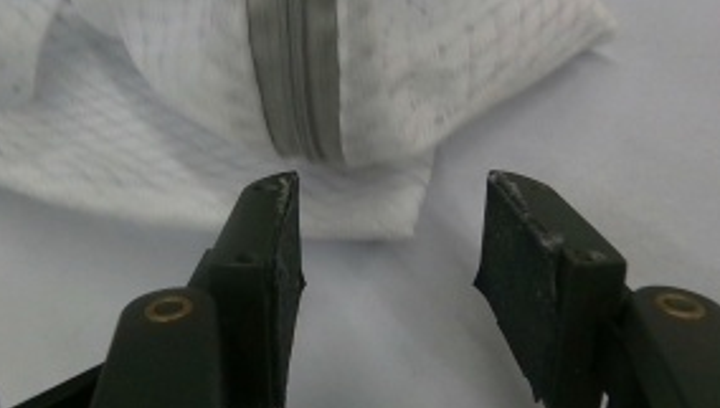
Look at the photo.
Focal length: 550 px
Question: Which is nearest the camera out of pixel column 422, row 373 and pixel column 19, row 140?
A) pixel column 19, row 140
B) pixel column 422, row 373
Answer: B)

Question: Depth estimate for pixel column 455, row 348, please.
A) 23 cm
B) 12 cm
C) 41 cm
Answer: B)

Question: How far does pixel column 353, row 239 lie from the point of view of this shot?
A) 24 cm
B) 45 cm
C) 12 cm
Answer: C)

